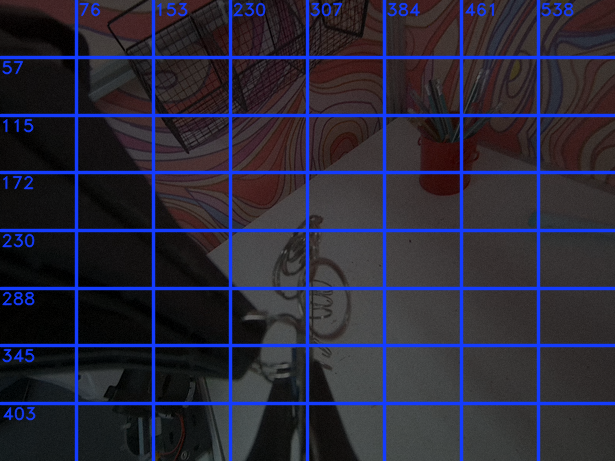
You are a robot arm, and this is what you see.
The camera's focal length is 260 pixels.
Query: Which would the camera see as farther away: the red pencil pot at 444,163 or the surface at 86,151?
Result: the red pencil pot at 444,163
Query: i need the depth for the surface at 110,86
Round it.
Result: about 0.39 m
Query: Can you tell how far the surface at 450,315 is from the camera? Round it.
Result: about 0.39 m
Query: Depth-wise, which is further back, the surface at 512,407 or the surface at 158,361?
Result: the surface at 512,407
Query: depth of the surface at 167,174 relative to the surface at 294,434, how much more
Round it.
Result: about 0.47 m
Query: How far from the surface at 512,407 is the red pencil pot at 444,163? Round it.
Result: about 0.35 m
